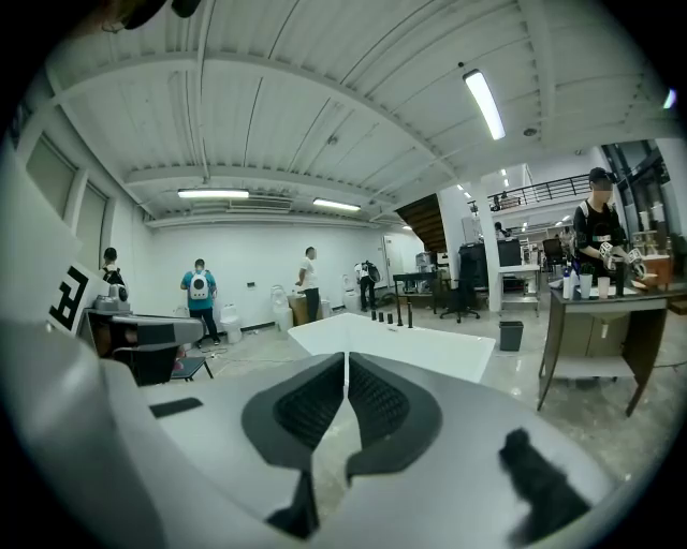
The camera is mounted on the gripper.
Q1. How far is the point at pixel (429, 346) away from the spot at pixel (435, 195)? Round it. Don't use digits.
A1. Four hundred two centimetres.

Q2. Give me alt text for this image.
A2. Fisheye gripper view of a white workspace with several people standing at different spots.

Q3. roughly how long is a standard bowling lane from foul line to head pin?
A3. 60 feet, about 18.3 m

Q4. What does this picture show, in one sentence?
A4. A gripper's-eye view of a large white room where several people stand near tables and white fixtures.

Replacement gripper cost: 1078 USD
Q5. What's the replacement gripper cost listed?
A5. The replacement gripper costs 1078 USD.

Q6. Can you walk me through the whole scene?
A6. It's a fisheye view of a bright white indoor workspace, with a gripper's dark ridged jaws in the foreground. Several people are standing around the room, some wearing backpack-like gear. There's a wooden table with bottles and cups on the right, and white fixtures along the back wall.

